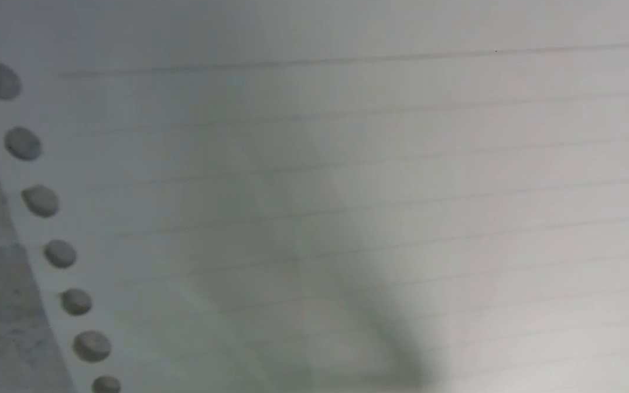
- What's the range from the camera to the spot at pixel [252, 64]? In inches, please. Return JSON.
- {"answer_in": 3.3}
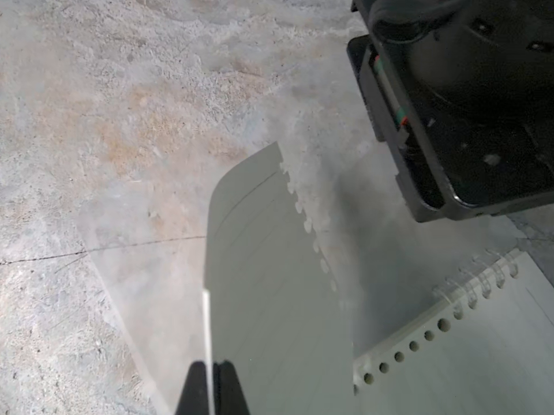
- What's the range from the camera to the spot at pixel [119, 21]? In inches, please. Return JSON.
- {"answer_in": 10.2}
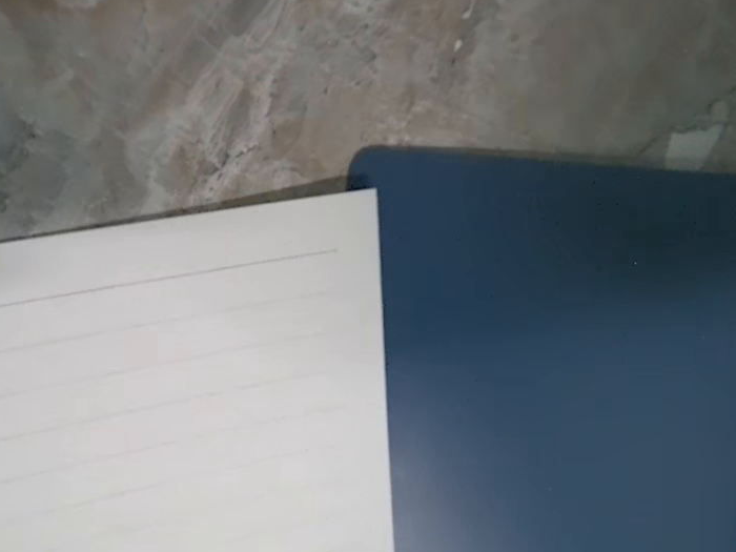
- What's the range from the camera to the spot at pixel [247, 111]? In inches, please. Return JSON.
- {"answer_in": 6.0}
